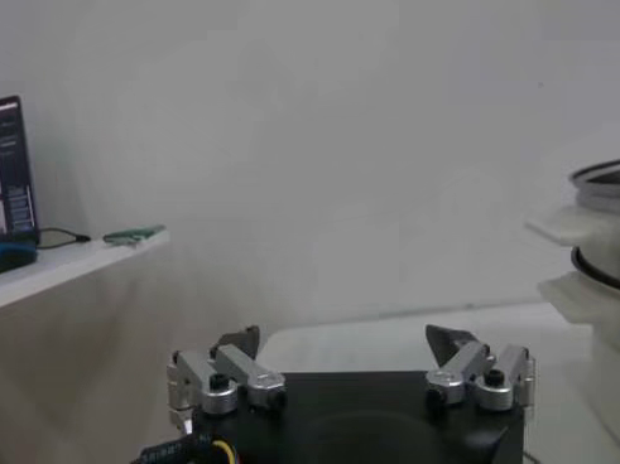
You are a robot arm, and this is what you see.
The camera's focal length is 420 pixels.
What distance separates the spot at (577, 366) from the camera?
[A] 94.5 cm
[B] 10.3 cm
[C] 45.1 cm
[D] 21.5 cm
C
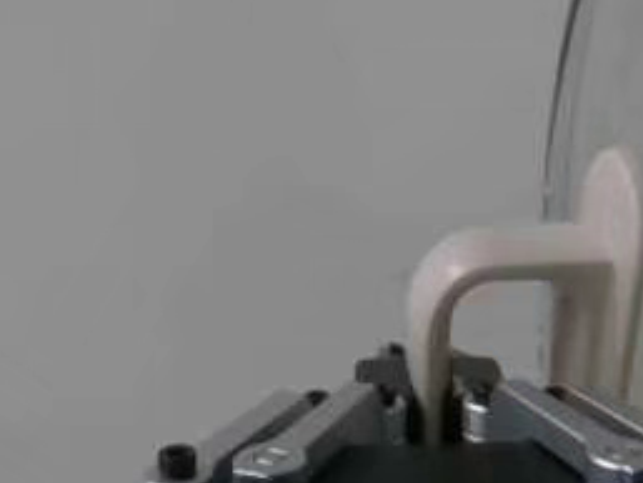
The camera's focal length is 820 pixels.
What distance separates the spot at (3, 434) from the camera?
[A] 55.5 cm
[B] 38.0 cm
A
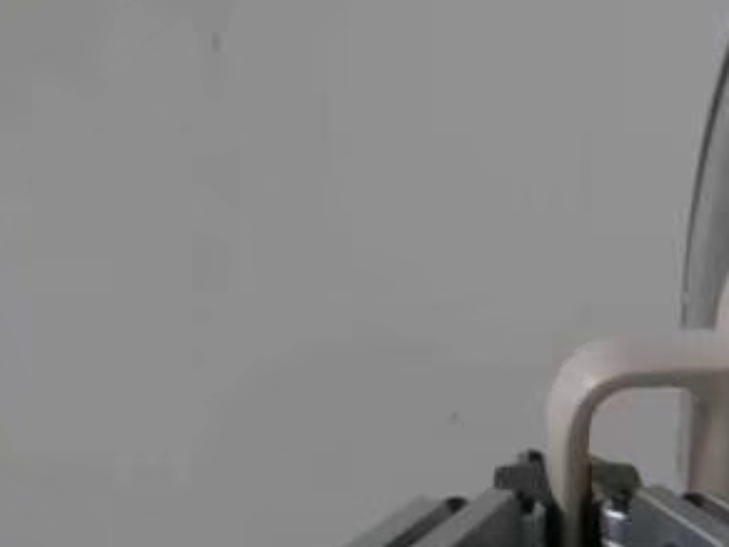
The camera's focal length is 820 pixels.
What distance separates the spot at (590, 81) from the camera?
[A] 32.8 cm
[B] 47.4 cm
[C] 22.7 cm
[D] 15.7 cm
B
